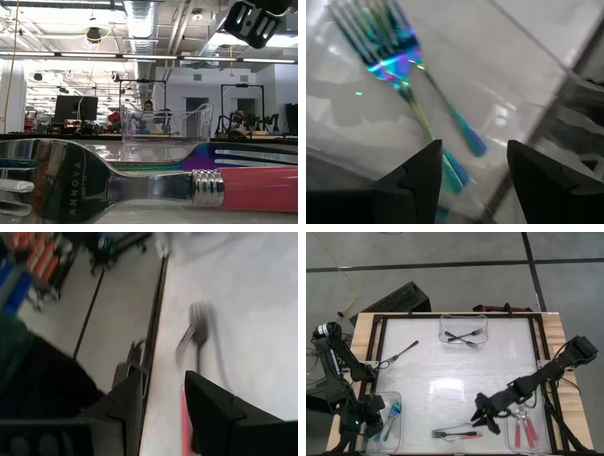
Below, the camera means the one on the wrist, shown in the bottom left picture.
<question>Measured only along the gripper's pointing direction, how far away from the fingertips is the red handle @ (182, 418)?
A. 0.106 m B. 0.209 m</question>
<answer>A</answer>
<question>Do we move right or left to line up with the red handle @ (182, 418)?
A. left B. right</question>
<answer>B</answer>
